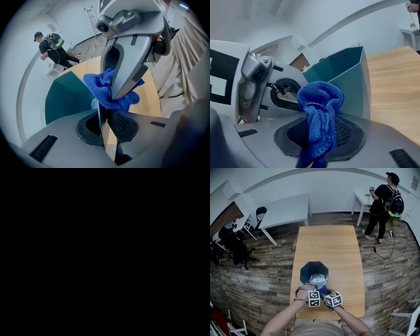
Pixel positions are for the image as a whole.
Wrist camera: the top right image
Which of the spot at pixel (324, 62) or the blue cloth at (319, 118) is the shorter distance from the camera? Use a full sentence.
Depth-wise, of the spot at pixel (324, 62) and the blue cloth at (319, 118), the nearer is the blue cloth at (319, 118).

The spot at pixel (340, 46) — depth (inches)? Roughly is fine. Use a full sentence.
The spot at pixel (340, 46) sits 72 in from the camera.

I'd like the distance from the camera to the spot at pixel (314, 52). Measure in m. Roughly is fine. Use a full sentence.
The spot at pixel (314, 52) is at a depth of 2.54 m.

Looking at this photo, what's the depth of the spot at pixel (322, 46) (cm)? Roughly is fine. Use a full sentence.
The range from the camera to the spot at pixel (322, 46) is 215 cm.

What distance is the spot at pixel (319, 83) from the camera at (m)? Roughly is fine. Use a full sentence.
In this image, the depth of the spot at pixel (319, 83) is roughly 0.10 m.

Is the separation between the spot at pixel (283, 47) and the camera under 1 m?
No

